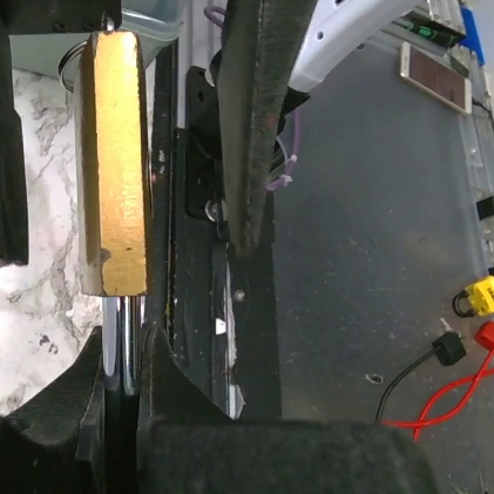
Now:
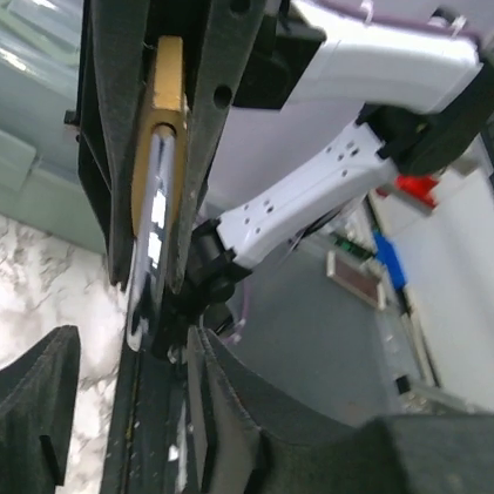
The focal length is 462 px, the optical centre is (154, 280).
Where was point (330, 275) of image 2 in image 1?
[404, 76]
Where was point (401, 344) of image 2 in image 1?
[488, 156]
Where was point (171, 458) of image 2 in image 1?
[219, 332]
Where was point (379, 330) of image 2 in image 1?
[463, 141]
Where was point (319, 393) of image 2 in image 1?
[386, 232]
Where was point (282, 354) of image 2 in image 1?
[342, 191]
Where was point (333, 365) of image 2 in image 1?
[404, 195]
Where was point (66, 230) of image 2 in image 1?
[58, 67]
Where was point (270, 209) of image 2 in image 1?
out of view
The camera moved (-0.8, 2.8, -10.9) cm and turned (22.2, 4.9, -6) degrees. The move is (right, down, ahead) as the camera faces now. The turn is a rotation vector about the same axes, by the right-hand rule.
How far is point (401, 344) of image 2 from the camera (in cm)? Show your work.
Same point in image 1: (488, 156)
Lens distortion: too large to triangulate
Depth by eye ~ 92.2 cm
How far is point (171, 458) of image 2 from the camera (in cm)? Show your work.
Same point in image 1: (219, 332)
Lens distortion: small
Without the rotation = (219, 332) rotated by (-22.2, -4.9, 6) degrees = (168, 536)
Parallax in y = 536 - 458 = 78 px
Pixels from centre = 536 - 280 = 256 px
Depth = (focal length * move down - pixels from centre * move ahead) / parallax = (462 * 2.8 - 256 * (-10.9)) / 78 = (1293.6 - (-2790.4)) / 78 = 4084 / 78 = 52.4 cm
